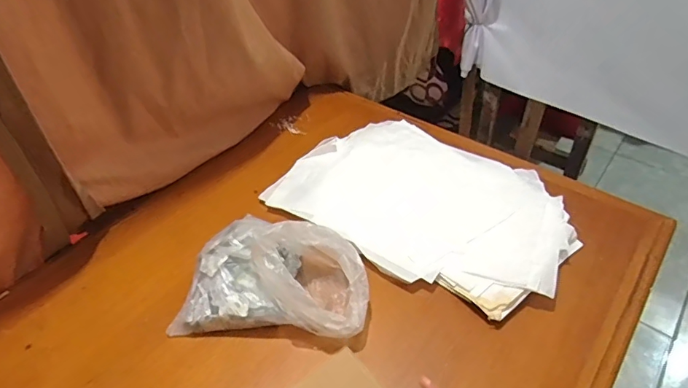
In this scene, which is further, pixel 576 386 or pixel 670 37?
pixel 670 37

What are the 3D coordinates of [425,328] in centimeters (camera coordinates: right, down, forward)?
(11.3, 18.7, 65.9)

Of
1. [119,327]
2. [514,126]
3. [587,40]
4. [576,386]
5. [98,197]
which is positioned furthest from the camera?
[514,126]

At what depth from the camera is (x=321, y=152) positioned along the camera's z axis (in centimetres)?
90.6

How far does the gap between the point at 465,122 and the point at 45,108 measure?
1.05 m

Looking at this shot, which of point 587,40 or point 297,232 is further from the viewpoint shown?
point 587,40

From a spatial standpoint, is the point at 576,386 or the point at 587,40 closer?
the point at 576,386

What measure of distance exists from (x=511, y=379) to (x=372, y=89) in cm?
78.8

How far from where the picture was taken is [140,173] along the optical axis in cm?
83.3

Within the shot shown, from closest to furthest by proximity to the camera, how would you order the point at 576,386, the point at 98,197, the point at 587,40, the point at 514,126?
the point at 576,386, the point at 98,197, the point at 587,40, the point at 514,126

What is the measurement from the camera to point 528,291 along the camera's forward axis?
65.6 centimetres

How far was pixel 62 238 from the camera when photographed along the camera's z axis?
2.531 feet

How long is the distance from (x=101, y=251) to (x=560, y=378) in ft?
2.34

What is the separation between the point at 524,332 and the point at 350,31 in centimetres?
71.0

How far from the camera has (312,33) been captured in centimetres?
98.6

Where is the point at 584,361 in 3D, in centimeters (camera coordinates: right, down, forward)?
(31.5, 22.0, 62.3)

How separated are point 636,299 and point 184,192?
2.518 ft

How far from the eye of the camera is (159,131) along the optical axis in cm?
83.4

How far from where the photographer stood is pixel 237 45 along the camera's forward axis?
2.579 ft

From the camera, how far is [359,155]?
0.90m

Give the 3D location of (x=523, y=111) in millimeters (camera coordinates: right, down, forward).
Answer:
(624, -287, 1647)

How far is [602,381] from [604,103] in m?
0.72

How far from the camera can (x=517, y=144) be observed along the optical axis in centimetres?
178.4
